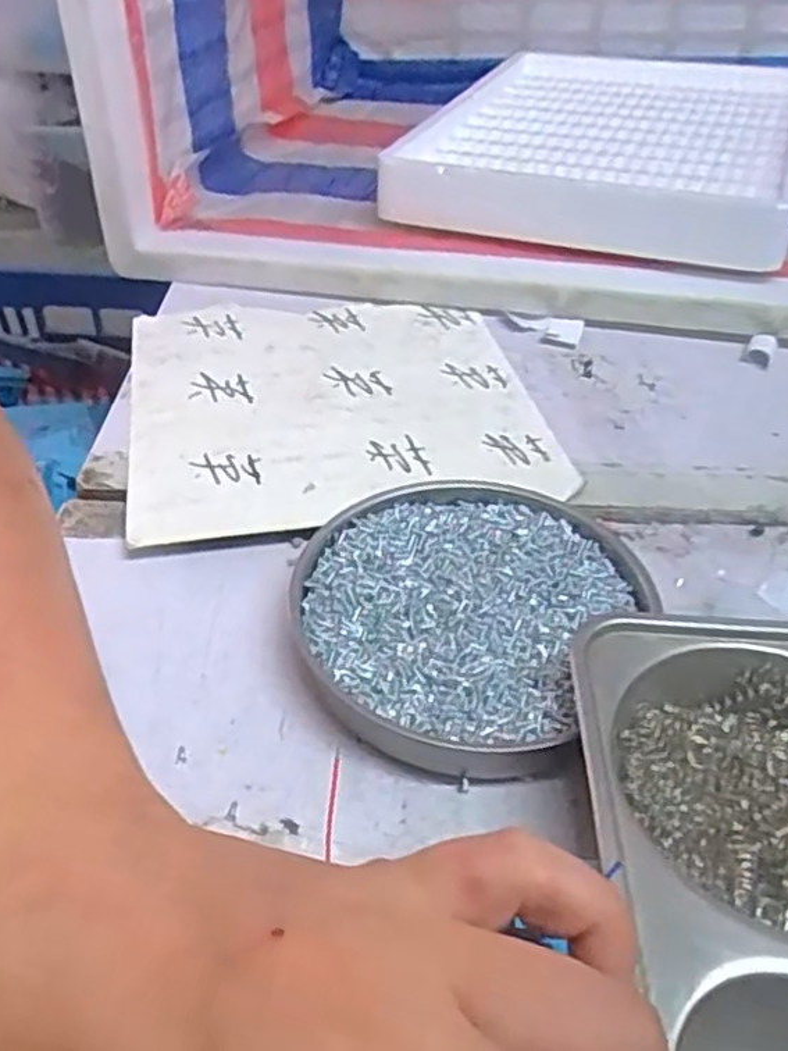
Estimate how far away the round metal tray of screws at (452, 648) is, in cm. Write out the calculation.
Endpoints: (289, 607), (661, 607)
Actual span ≈ 14.5 cm
Apparent span = 661 - 289 = 372 px
Focal length ≈ 880 px
Depth = focal length · actual span / apparent span = 880 · 14.5 / 372 = 34.3 cm
